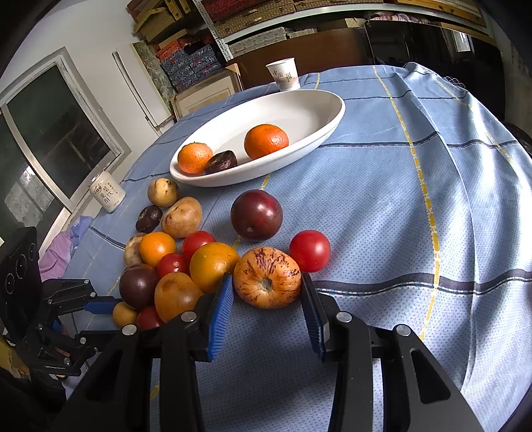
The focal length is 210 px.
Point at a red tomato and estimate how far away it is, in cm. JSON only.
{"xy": [309, 246], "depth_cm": 12.4}
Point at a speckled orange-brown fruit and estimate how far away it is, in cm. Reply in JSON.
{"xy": [266, 278], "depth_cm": 11.3}
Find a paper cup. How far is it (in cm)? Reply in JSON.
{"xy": [283, 71], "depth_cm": 38.1}
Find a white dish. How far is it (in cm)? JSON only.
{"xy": [309, 116], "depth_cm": 27.2}
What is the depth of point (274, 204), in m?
0.151
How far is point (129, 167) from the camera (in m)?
1.193
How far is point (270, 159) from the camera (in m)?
0.170
